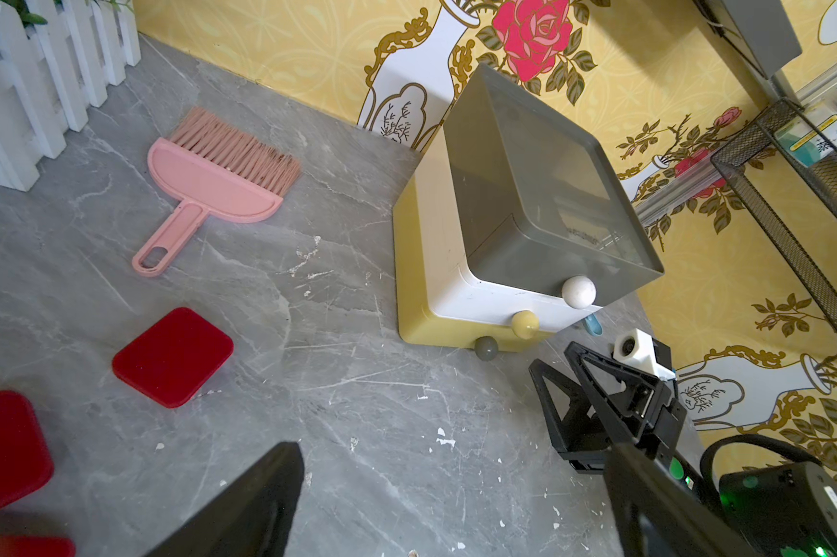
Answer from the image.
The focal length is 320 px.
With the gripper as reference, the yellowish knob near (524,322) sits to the right.
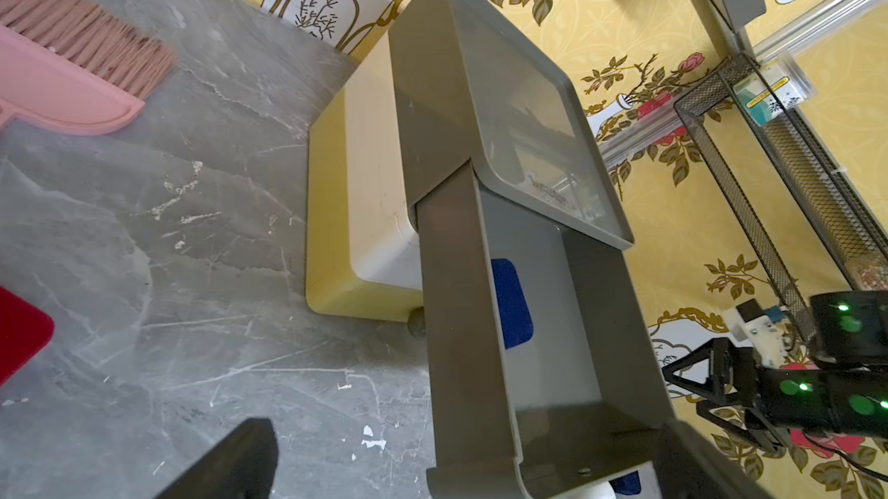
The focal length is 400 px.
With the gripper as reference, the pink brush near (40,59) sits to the left.
